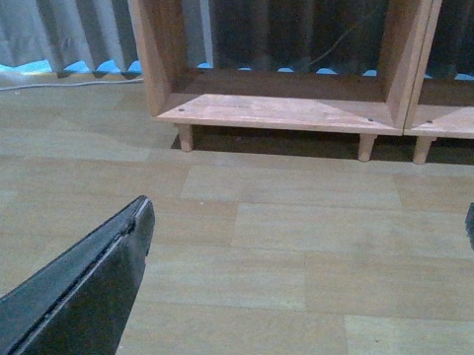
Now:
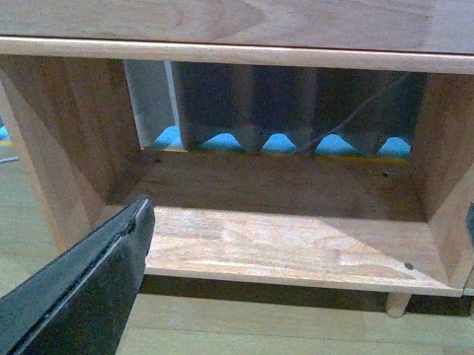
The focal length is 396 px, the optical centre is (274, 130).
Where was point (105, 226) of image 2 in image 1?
on the gripper
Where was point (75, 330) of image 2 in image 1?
on the gripper
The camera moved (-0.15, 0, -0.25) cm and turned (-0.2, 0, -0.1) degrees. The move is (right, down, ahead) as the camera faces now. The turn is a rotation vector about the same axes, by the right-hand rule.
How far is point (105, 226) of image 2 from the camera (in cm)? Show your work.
Match in image 1: it moves with the camera, so can't triangulate
Depth ≈ 8.5 cm
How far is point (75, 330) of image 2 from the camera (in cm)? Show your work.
Match in image 1: it moves with the camera, so can't triangulate
Depth ≈ 7.0 cm
